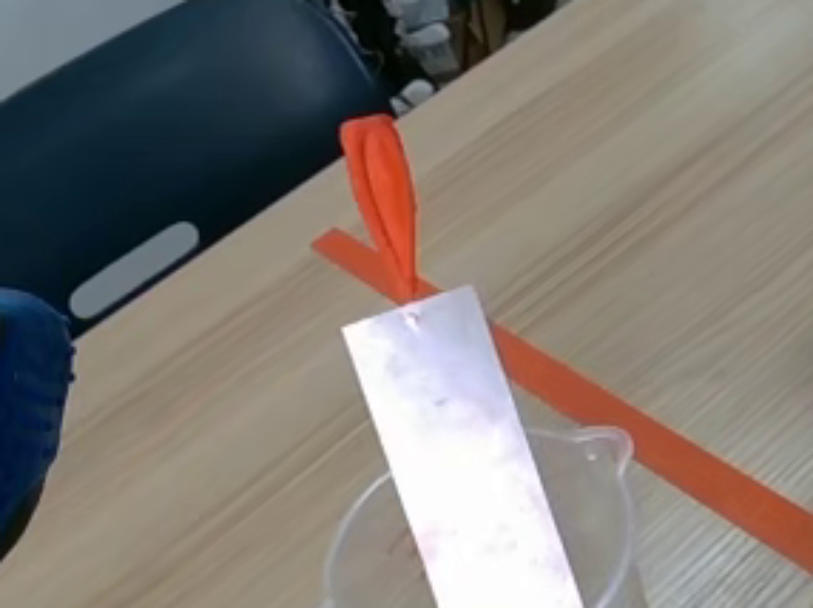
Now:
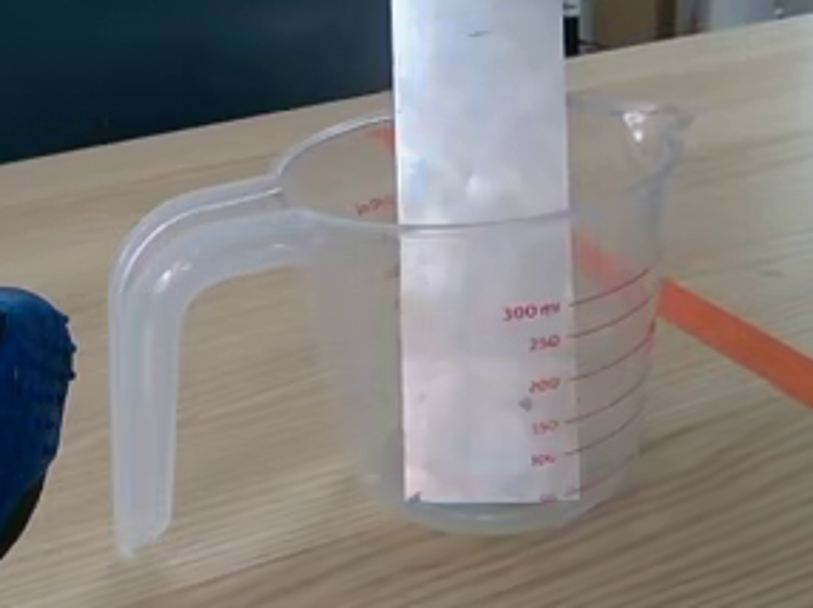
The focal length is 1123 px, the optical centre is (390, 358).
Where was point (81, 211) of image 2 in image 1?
[111, 437]
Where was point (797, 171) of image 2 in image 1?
[714, 210]
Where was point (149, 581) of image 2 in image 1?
out of view
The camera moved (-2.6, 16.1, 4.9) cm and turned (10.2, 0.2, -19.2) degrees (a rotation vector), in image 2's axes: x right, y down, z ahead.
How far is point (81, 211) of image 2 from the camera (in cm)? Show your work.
Match in image 1: (111, 437)
Lens distortion: small
Without the rotation = (111, 437) rotated by (-10.2, -0.2, 19.2) degrees = (57, 538)
Shift in y = 538 - 211 = 327 px
Pixels from centre = 538 - 358 = 180 px
Depth = (focal length · move down - pixels from centre · move ahead) / shift = (1123 · 16.1 - 180 · 4.9) / 327 = (18080.3 - 882) / 327 = 17198.3 / 327 = 52.6 cm
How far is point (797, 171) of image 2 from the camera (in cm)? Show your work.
Match in image 1: (714, 210)
Lens distortion: small
Without the rotation = (714, 210) rotated by (-10.2, -0.2, 19.2) degrees = (708, 521)
Shift in y = 521 - 171 = 350 px
Pixels from centre = 521 - 358 = 163 px
Depth = (focal length · move down - pixels from centre · move ahead) / shift = (1123 · 16.1 - 163 · 4.9) / 350 = (18080.3 - 798.7) / 350 = 17281.6 / 350 = 49.4 cm
